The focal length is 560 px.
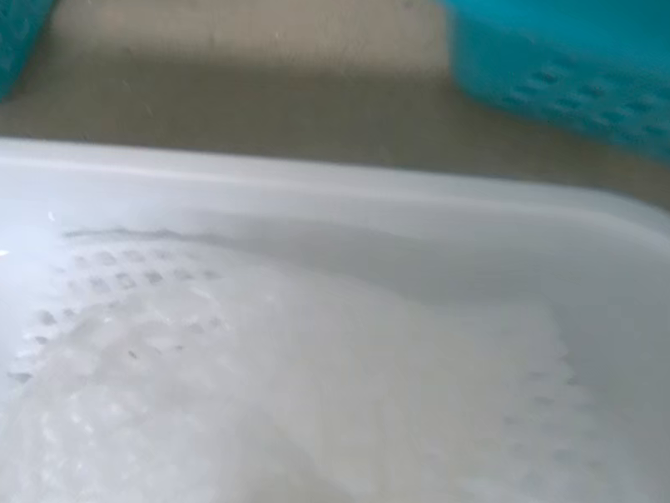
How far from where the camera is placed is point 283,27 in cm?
19.3

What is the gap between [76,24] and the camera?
0.189 metres

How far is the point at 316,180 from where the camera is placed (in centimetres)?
12.0

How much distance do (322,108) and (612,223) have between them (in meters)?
0.096

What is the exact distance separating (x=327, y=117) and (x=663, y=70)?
115 millimetres

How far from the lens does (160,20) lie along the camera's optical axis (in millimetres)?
191

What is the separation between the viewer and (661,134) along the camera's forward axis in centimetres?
16.3

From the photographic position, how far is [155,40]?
0.623 feet

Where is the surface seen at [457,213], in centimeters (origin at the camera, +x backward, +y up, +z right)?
(-12.6, 0.7, 2.4)

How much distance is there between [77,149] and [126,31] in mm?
90

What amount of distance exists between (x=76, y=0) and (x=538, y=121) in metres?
0.161

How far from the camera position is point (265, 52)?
19.2 cm

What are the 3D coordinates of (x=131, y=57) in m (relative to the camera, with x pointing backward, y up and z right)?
(-0.189, 0.063, -0.072)

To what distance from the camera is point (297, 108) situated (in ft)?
0.623

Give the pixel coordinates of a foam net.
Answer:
(128, 465)
